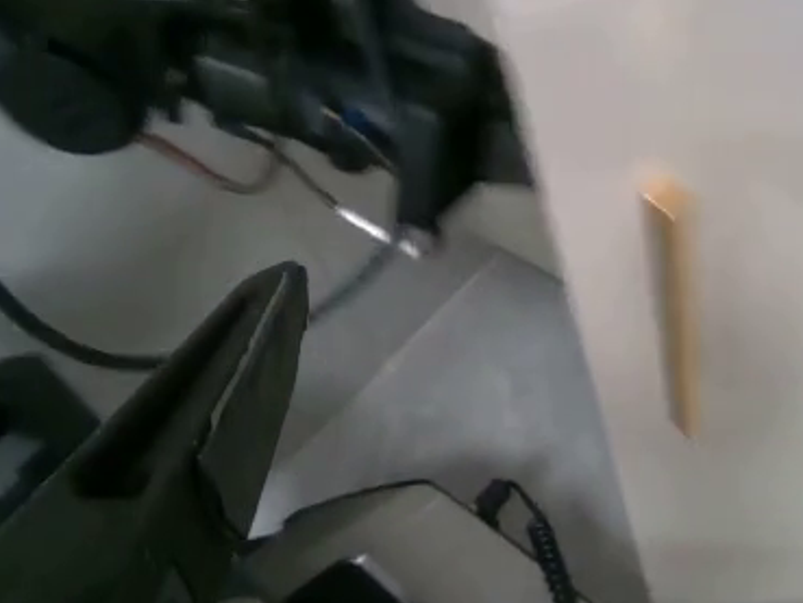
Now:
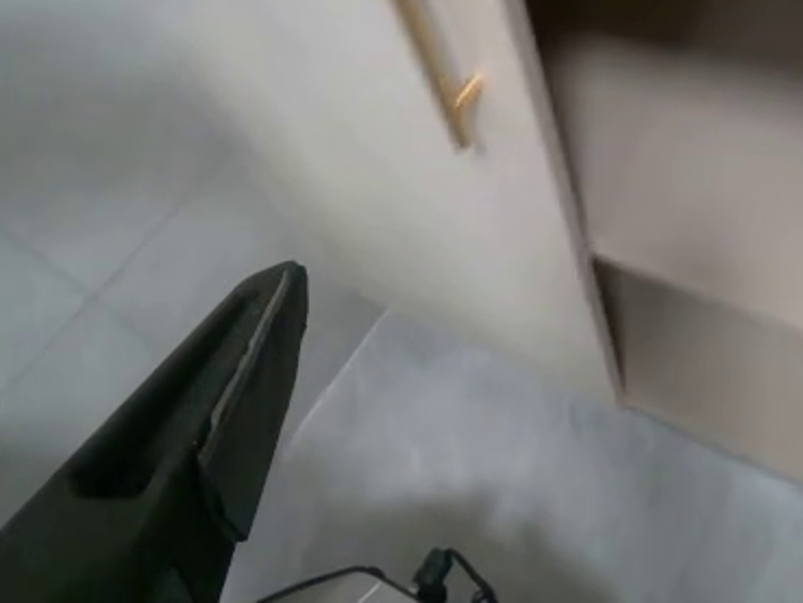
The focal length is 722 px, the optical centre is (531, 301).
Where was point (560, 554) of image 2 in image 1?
[603, 510]
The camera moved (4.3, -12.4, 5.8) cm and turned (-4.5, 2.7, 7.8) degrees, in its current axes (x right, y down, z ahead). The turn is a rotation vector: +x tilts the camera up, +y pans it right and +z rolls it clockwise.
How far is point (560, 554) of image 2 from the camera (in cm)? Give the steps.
Same point in image 1: (603, 510)
Lens distortion: small
Without the rotation = (603, 510) rotated by (4.5, -2.7, -7.8) degrees = (591, 440)
Disparity in y = 440 − 554 = -114 px
Pixels from centre = 440 − 301 = 139 px
Depth = (focal length × move down − pixels from centre × move ahead) ÷ disparity = (722 × (-12.4) − 139 × 5.8) ÷ (-114) = (-8952.8 − 806.2) ÷ (-114) = -9759 ÷ (-114) = 85.6 cm
